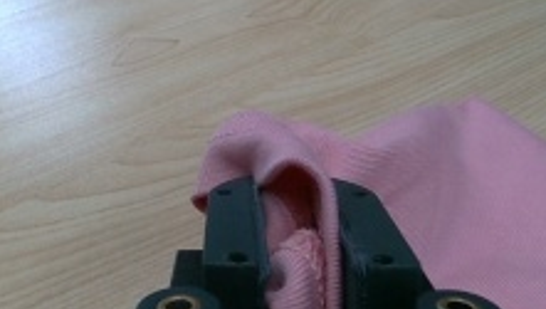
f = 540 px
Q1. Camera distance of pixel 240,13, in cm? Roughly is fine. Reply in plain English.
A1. About 26 cm from the camera.

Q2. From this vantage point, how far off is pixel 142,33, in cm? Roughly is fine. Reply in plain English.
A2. I'd estimate 24 cm.

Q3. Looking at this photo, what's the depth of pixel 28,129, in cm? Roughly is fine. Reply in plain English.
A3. That's 20 cm.

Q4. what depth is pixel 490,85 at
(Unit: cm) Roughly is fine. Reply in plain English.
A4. Its depth is about 24 cm.

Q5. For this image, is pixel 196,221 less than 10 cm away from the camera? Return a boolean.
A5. False

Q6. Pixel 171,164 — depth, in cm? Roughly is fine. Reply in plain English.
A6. It's about 19 cm away.

